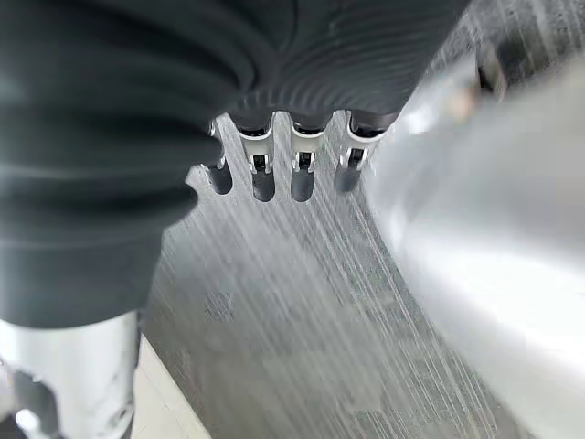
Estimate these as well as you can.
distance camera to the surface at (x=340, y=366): 96.6 cm
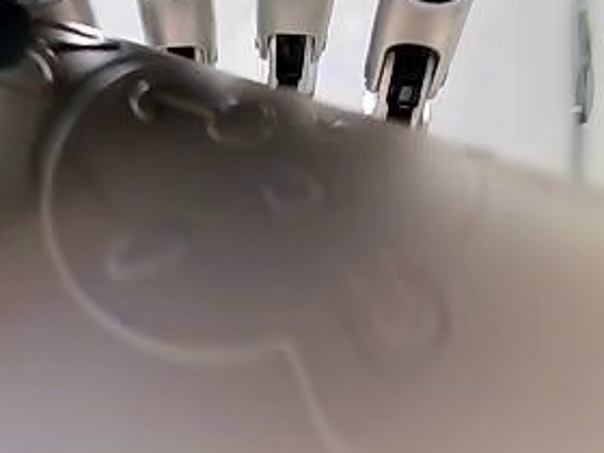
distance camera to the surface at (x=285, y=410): 7.6 cm
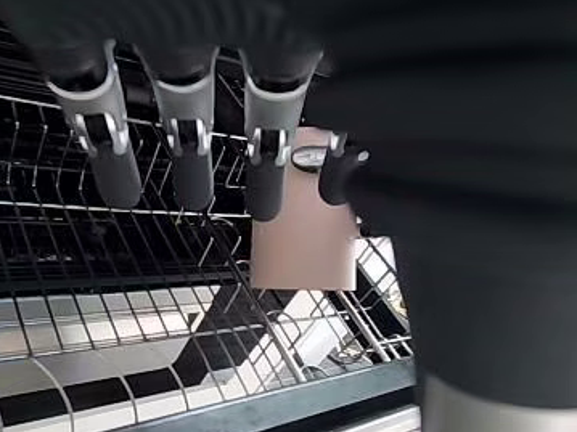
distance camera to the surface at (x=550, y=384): 6.2 cm
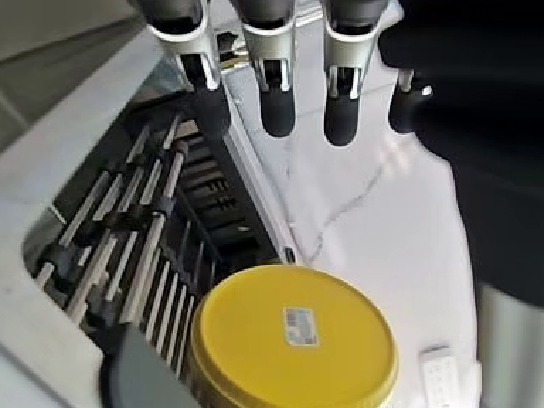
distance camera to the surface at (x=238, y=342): 36.1 cm
